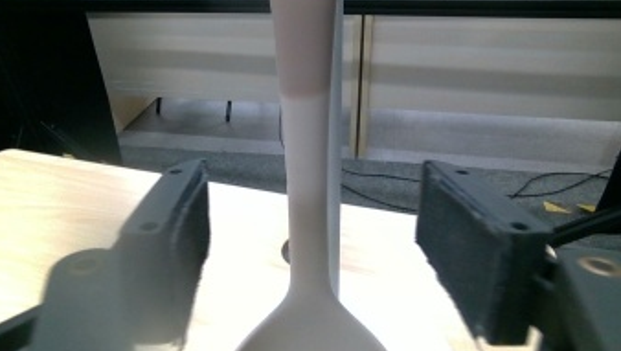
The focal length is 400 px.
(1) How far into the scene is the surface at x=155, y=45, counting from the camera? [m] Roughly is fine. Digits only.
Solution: 1.6
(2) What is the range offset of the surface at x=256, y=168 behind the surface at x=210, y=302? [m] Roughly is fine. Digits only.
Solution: 1.4
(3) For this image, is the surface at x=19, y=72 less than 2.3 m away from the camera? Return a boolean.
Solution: True
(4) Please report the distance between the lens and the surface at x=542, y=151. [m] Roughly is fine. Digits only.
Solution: 1.7
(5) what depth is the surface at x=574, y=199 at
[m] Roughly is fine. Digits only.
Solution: 1.5
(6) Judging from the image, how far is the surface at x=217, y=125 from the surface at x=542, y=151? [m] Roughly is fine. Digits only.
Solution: 1.5
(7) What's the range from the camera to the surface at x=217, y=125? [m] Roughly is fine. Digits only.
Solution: 2.0
